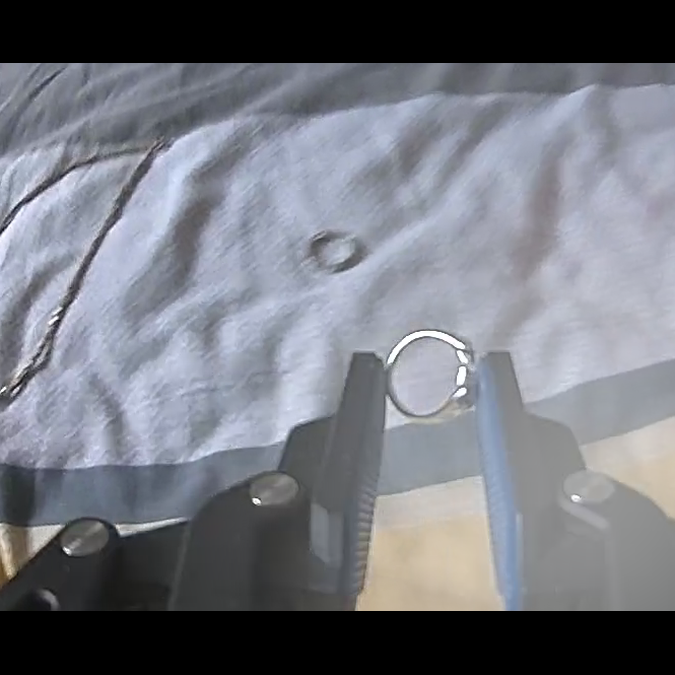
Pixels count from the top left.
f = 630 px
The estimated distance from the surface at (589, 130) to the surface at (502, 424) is 261 millimetres.
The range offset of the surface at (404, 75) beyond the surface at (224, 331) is 88 millimetres.
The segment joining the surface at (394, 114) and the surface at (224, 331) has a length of 153 millimetres.
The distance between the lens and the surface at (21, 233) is 280 millimetres.
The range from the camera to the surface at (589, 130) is 301 millimetres.
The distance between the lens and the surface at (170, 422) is 226 millimetres.
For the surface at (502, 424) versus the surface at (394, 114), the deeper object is the surface at (394, 114).
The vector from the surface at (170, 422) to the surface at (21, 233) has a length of 134 millimetres.
